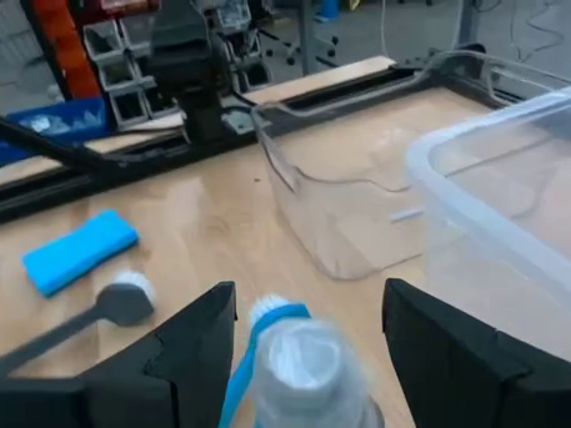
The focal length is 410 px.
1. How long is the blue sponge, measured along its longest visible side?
Around 103 mm
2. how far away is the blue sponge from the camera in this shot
Around 395 mm
